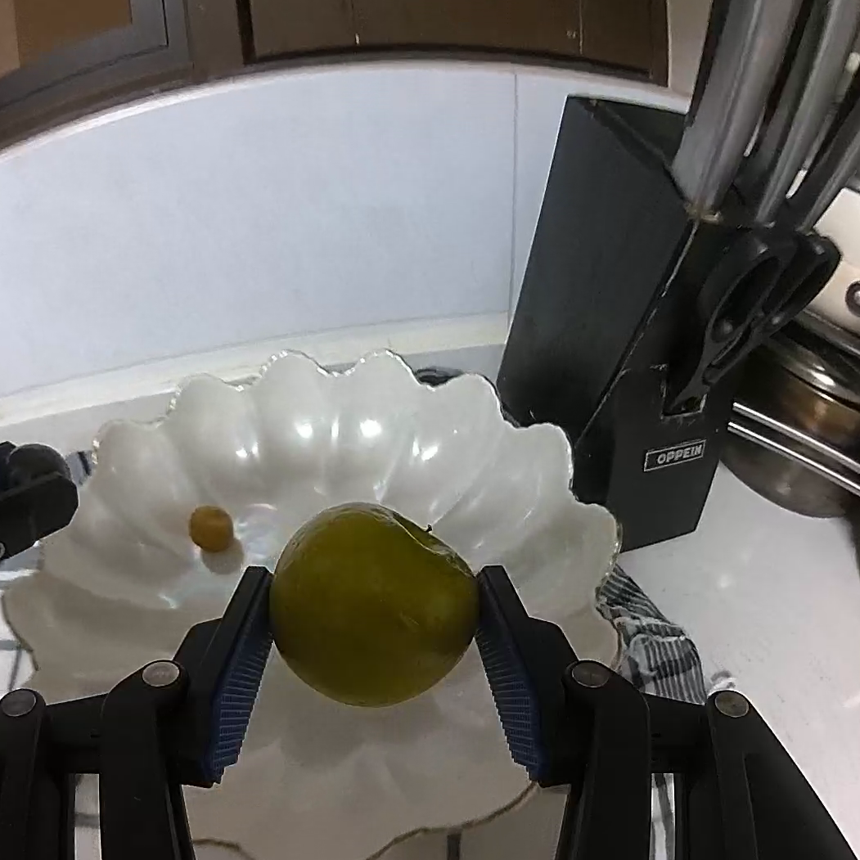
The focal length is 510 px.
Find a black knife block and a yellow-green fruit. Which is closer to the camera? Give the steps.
Black knife block: at (619, 263), depth ≈ 18.2 cm
Yellow-green fruit: at (373, 607), depth ≈ 9.9 cm
Compare the depths: 9.9 < 18.2
Answer: yellow-green fruit
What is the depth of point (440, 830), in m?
0.120
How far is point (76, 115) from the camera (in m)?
0.272
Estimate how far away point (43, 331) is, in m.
0.321
